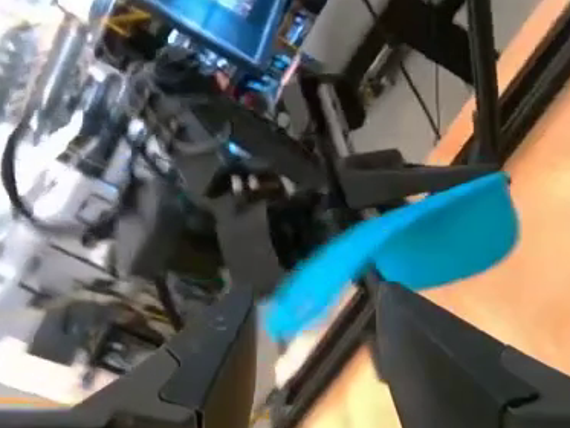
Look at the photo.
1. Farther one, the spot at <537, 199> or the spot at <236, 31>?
the spot at <236, 31>
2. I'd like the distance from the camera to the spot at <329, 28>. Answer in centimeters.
111.5 centimeters
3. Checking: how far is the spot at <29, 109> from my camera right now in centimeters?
459.0 centimeters
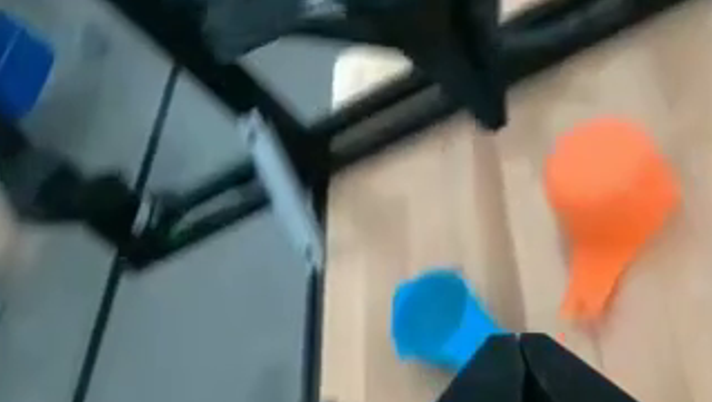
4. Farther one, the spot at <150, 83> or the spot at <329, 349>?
the spot at <150, 83>
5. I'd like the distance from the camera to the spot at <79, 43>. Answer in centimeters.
376.2 centimeters
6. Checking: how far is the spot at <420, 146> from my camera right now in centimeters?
67.1 centimeters
